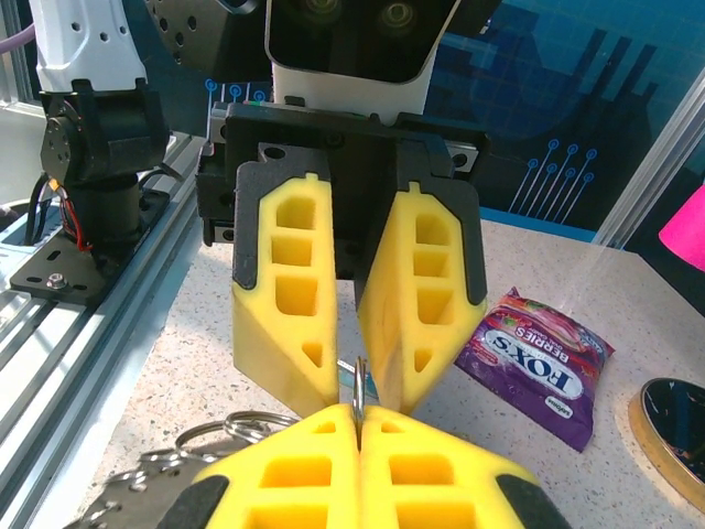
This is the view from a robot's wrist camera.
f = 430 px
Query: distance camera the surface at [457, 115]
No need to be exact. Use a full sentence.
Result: The surface at [457, 115] appears at a camera distance of 27 in.
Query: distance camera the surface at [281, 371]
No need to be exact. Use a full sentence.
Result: The surface at [281, 371] appears at a camera distance of 4 in.
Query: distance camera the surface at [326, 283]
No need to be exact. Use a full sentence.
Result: The surface at [326, 283] appears at a camera distance of 4 in.
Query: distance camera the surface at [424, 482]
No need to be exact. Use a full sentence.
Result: The surface at [424, 482] appears at a camera distance of 3 in.
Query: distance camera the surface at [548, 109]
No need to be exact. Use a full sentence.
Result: The surface at [548, 109] appears at a camera distance of 27 in.
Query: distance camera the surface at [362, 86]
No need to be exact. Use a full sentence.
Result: The surface at [362, 86] appears at a camera distance of 5 in.
